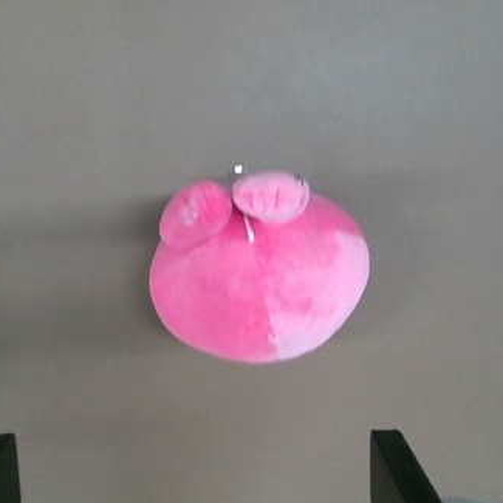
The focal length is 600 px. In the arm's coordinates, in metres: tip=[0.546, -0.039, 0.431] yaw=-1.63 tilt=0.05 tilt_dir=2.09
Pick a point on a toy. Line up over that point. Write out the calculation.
Toy: pixel (263, 270)
Spot straight below the gripper: (232, 248)
Gap right in the picture ~ 0.023 m
Gap up in the picture ~ -0.016 m
Picture right, in the arm's axes = (cos(yaw), sin(yaw)) = (cos(-1.63), sin(-1.63)) = (-0.059, -0.998)
Picture up, in the arm's axes = (-sin(yaw), cos(yaw)) = (0.998, -0.059)
Move = gap right * picture right + gap up * picture up = 0.023 * (-0.059, -0.998) + (-0.016) * (0.998, -0.059) = (-0.017, -0.022) m
Target = tip + move = (0.546, -0.039) + (-0.017, -0.022) = (0.529, -0.061) m
Length of the move = sqrt((-0.017)**2 + (-0.022)**2) = 0.028 m
Already lined up (within 0.02 m)? 0.028 >= 0.02, so no
